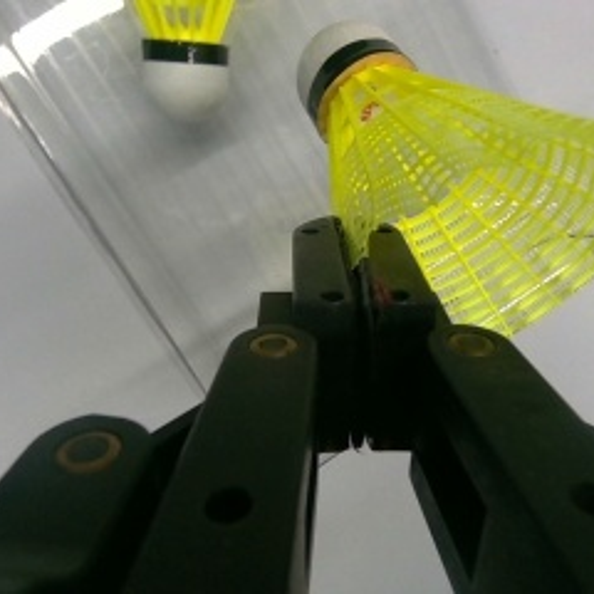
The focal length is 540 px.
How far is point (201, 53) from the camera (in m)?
0.159
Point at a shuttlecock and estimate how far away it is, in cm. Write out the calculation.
Pixel: (181, 87)
Endpoints: (144, 60), (226, 60)
Span in the image = 226 - 144 = 82 px
True span ~ 2.4 cm
Depth = focal length * true span / span in the image = 540 * 2.4 / 82 = 15.8 cm
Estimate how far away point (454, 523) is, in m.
0.075
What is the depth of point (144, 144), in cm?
18.5
